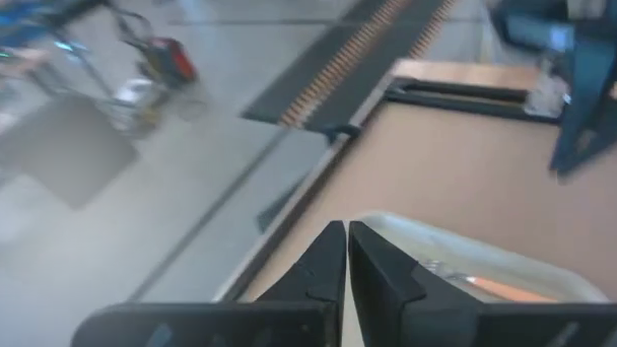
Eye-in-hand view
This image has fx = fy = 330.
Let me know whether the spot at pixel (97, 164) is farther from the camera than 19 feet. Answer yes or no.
No
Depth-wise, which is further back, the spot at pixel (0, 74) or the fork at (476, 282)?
spot at pixel (0, 74)
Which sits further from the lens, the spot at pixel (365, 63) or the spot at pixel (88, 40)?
spot at pixel (88, 40)
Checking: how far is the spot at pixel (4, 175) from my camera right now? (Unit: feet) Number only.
9.5
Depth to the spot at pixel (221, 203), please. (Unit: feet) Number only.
7.4
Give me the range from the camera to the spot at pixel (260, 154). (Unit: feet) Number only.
8.3
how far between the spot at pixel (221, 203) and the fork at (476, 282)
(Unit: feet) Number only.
6.6
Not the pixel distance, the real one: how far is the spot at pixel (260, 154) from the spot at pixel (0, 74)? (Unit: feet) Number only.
7.0
